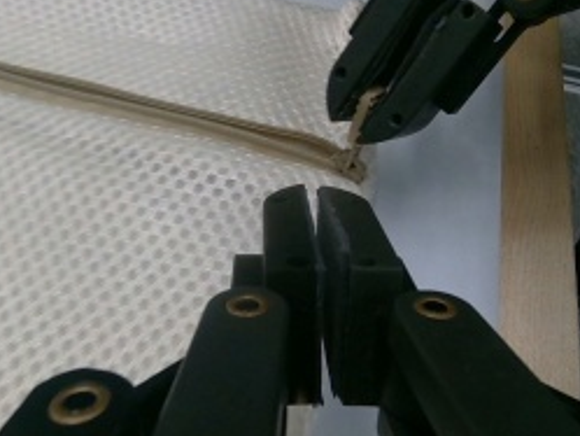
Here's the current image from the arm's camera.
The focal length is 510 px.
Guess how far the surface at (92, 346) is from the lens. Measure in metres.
~0.116 metres
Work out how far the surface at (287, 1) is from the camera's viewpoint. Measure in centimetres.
~18.8 centimetres
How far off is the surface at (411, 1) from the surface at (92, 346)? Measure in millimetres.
~109 millimetres
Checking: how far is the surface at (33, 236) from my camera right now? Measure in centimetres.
~12.9 centimetres
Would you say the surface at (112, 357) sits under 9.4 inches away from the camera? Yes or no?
Yes
